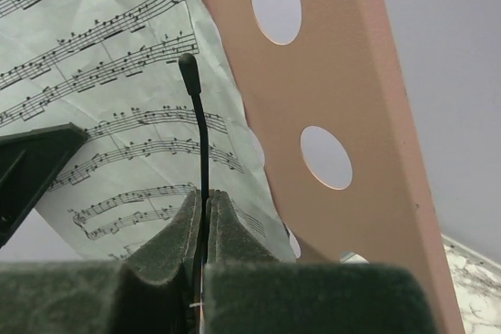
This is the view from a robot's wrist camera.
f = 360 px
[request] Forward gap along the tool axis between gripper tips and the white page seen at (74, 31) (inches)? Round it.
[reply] approximately 3 inches
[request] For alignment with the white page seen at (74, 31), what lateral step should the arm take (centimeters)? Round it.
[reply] left: 7 centimeters
